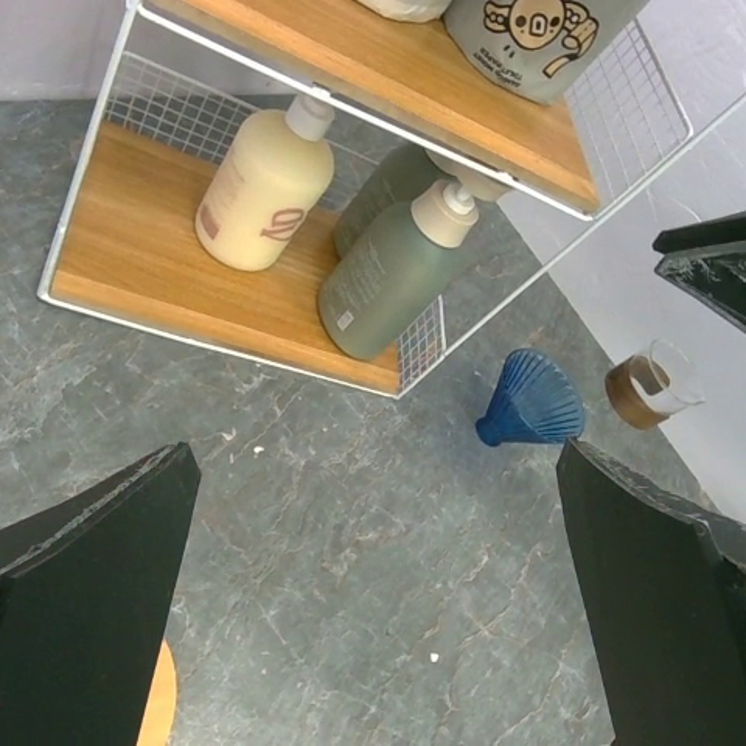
Planning a pinch grasp: is the small cup near (655,387) narrower than the 5 centimetres finger gap? (yes/no) Answer: No
What's the depth of the small cup near (655,387) in this frame? Roughly is fine. Don't use digits. Answer: Sixty-five centimetres
Camera-to-cream bottle near (278,167) range? Roughly is fine. Don't use digits. Answer: Forty-eight centimetres
